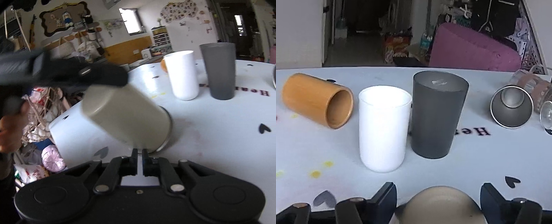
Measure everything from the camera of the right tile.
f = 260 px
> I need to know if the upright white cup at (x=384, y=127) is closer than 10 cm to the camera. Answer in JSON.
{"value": false}
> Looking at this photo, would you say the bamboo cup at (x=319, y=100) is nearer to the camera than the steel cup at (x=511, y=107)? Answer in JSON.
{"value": true}
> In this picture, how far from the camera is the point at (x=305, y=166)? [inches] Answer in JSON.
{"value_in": 12.3}
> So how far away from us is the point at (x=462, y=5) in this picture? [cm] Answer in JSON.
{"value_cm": 172.1}
